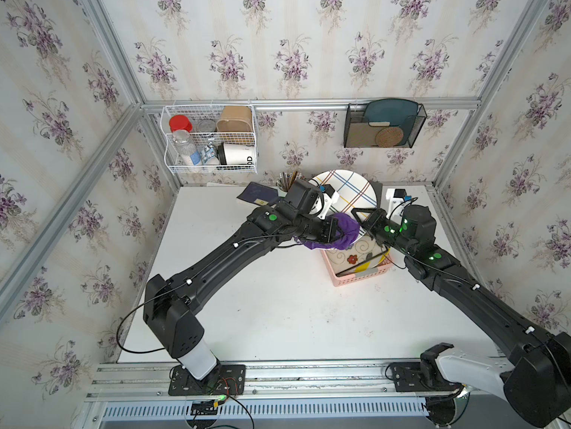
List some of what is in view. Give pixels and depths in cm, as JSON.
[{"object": "round cork coaster", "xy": [387, 136], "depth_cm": 98.7}, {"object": "clear plastic bottle", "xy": [181, 138], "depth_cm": 86.8}, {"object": "teal plate in organizer", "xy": [402, 114], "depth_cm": 96.4}]
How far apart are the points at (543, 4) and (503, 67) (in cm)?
16.3
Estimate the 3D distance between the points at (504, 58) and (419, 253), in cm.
72.3
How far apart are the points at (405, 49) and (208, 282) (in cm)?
88.9
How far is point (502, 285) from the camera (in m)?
0.91
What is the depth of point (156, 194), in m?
1.10
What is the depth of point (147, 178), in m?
1.04
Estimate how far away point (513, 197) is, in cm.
86.5
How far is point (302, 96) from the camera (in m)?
0.98
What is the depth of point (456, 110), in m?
1.02
